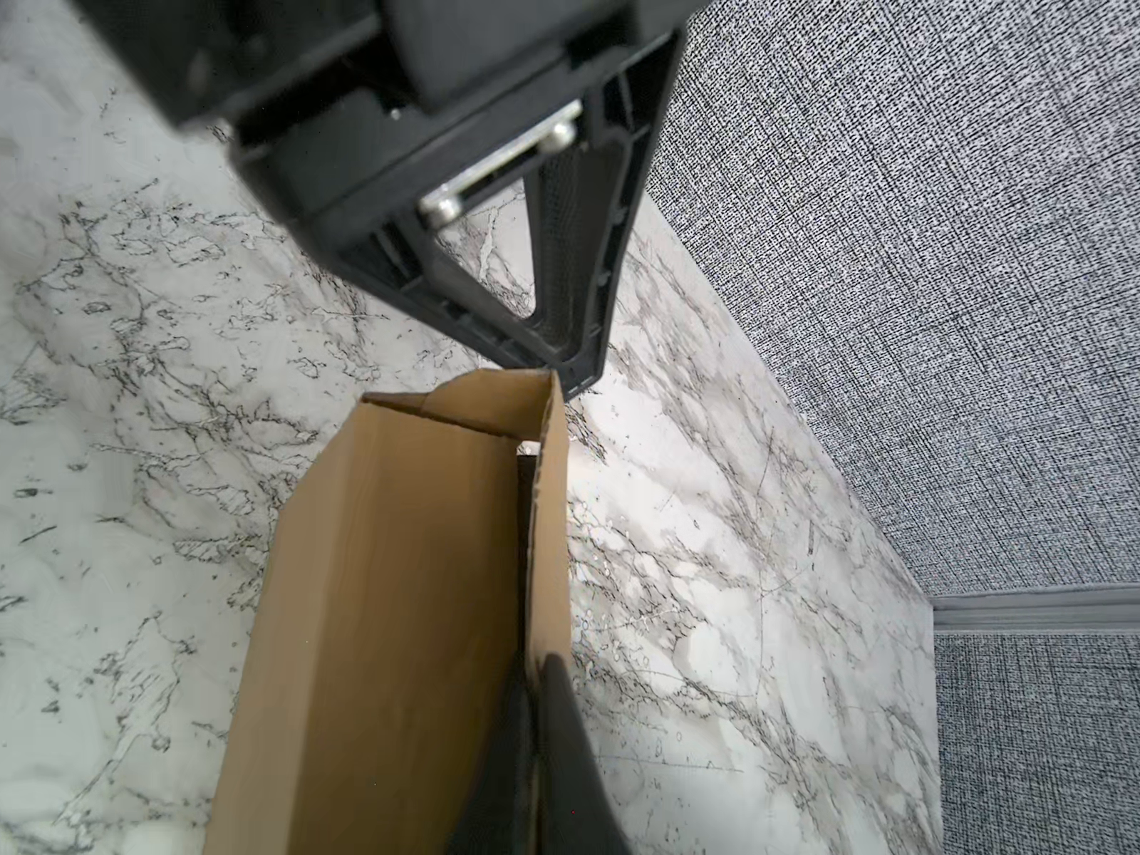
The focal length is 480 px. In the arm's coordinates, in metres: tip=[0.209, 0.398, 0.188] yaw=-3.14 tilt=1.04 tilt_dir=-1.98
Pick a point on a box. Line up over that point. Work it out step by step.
Box: pixel (414, 571)
Where the gripper would land: (471, 677)
Gap right in the image ≈ -0.017 m
Gap up in the image ≈ 0.021 m
Image right, in the arm's axes = (cos(yaw), sin(yaw)) = (cos(-3.14), sin(-3.14)) = (-1.000, -0.002)
Image up, in the arm's axes = (-sin(yaw), cos(yaw)) = (0.002, -1.000)
Move = gap right * image right + gap up * image up = -0.017 * (-1.000, -0.002) + 0.021 * (0.002, -1.000) = (0.017, -0.021) m
Target = tip + move = (0.209, 0.398) + (0.017, -0.021) = (0.226, 0.377) m
Distance to move = sqrt(0.017^2 + (-0.021)^2) = 0.027 m
Already lined up (within 0.02 m)? 0.027 >= 0.02, so no
